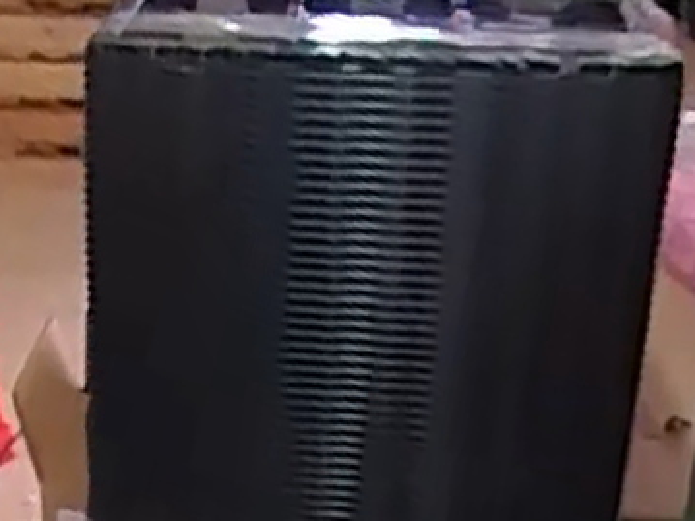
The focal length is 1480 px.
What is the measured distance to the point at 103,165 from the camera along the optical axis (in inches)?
35.79

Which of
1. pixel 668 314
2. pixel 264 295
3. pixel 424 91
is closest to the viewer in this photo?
pixel 424 91

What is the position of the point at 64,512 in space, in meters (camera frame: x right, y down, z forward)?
(-0.347, 0.310, 1.793)

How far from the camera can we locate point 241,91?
85.9 cm

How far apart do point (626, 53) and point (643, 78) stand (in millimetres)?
20

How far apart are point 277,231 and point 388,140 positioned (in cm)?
9.3

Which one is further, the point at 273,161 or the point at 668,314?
the point at 668,314

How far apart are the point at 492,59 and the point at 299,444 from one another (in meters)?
0.307

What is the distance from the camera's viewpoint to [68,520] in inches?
70.85

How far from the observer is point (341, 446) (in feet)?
3.321

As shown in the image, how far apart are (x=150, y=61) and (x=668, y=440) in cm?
62.6

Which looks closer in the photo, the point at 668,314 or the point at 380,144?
the point at 380,144

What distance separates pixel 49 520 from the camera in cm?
184.7

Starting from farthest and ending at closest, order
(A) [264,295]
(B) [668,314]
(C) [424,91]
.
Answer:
(B) [668,314], (A) [264,295], (C) [424,91]

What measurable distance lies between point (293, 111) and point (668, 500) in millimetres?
597

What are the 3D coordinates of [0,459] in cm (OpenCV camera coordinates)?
(-59.2, 34.2, 248.6)

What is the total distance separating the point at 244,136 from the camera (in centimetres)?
88.1

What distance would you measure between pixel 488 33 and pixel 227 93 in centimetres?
16.1

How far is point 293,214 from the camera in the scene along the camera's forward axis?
0.919 m

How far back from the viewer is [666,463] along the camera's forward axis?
1.285 m

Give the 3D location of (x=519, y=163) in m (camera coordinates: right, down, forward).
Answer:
(0.100, -0.057, 0.899)

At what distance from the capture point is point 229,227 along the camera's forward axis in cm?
92.2

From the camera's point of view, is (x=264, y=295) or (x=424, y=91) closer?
(x=424, y=91)
